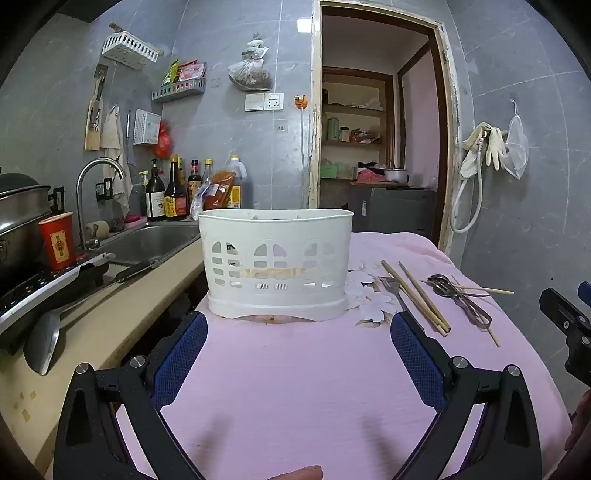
Operator: Let me know the depth of the spot at <280, 342>. Measure in m. Leave out the unit.
Robot: 0.235
Operator: How much distance separates the camera from the spot at <259, 134>, in m? Leave out the unit.
Robot: 0.893
Operator: For this image, is the spot at <149, 312> less than 0.6 m away from the camera? (Y/N)
Robot: Y
